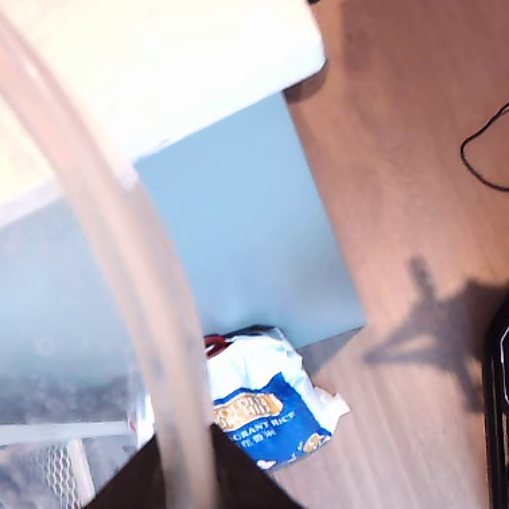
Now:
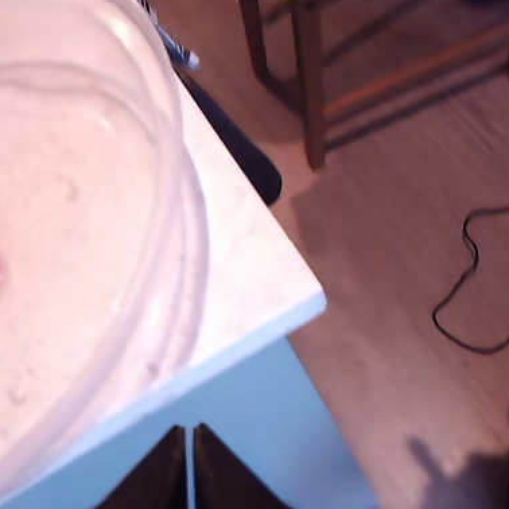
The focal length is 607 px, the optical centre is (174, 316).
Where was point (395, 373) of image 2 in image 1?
[409, 202]
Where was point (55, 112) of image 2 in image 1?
out of view
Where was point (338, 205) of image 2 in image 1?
[390, 15]
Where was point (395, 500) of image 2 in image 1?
[381, 320]
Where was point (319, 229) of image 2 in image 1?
[365, 41]
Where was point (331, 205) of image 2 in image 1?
[383, 14]
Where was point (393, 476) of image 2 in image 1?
[386, 298]
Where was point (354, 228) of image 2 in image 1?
[402, 43]
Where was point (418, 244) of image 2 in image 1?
[464, 68]
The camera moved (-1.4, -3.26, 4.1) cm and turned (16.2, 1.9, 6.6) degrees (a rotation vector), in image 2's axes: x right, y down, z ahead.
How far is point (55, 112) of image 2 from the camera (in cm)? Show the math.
Same point in image 1: out of view, so can't triangulate
Depth ≈ 32.0 cm
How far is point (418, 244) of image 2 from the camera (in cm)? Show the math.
Same point in image 1: (464, 68)
Lens distortion: small
With the camera's turn undone = (464, 68) rotated by (-16.2, -1.9, -6.6) degrees = (401, 227)
Parallax in x = 401 - 418 = -17 px
Pixels from centre = 401 - 174 = 227 px
Depth = (focal length × move right - pixels from centre × move ahead) / parallax = (607 × (-1.4) - 227 × 4.1) / (-17) = (-849.8 - 930.7) / (-17) = -1780.5 / (-17) = 104.7 cm
